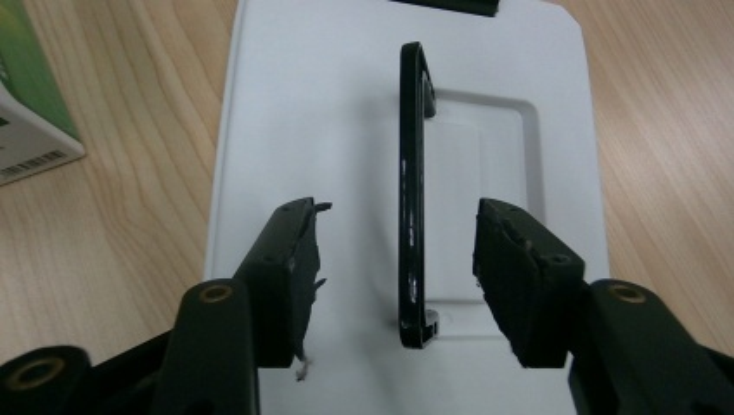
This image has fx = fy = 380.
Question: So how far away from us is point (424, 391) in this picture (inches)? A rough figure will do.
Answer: 6

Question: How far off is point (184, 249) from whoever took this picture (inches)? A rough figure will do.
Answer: 6

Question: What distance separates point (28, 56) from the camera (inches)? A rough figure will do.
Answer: 6

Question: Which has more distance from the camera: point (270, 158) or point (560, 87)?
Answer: point (560, 87)

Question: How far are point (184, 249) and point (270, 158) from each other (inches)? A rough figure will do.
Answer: 2

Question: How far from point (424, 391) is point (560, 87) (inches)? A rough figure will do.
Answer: 6

